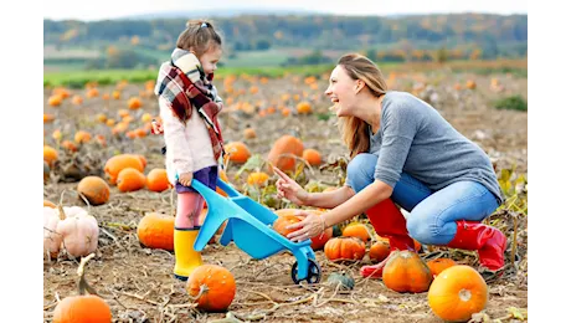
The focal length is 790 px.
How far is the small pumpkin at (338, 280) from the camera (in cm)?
369.9
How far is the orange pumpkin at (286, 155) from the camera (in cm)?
629.7
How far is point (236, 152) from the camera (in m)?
6.859
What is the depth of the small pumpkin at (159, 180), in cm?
594.9
